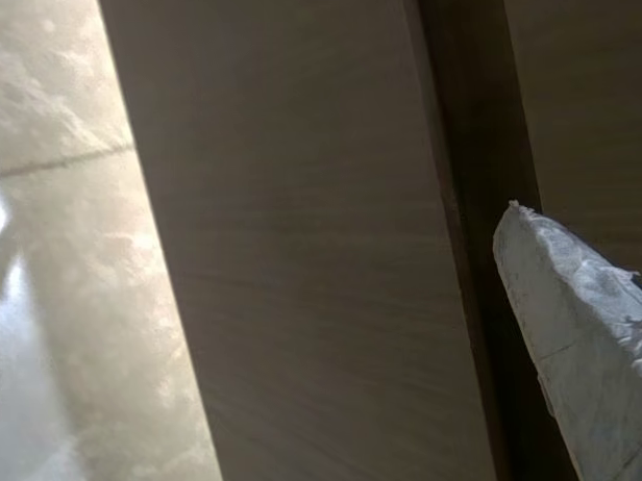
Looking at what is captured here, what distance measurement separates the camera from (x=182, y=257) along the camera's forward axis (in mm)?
398

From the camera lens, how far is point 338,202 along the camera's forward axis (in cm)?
24.5

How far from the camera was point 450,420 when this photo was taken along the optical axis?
0.741 feet

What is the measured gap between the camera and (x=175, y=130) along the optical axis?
0.353 m

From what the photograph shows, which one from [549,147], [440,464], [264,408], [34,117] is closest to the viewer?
[549,147]

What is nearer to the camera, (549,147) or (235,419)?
(549,147)

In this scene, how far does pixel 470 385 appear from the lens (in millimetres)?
213

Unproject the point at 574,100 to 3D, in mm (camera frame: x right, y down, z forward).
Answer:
(55, -31, 164)

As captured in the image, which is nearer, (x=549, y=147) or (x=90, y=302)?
(x=549, y=147)

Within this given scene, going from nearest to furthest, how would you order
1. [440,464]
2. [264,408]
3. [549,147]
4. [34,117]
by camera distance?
[549,147] → [440,464] → [264,408] → [34,117]

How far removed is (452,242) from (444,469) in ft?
0.273

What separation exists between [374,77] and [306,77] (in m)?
0.037

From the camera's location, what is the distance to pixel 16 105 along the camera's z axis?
56.7cm

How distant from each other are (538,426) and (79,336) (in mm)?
484

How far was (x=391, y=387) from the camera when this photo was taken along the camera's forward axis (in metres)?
0.250

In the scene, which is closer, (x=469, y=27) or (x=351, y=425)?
(x=469, y=27)

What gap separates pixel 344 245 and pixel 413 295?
0.036 m

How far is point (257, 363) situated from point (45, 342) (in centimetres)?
32.2

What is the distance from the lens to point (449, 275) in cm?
20.8

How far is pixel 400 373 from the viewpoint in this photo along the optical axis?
0.795 ft

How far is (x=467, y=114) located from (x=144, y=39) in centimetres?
22.3

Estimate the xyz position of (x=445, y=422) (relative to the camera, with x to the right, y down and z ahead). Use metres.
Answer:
(0.039, 0.059, 0.228)

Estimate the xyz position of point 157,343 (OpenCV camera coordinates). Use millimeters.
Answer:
(-159, 101, 639)
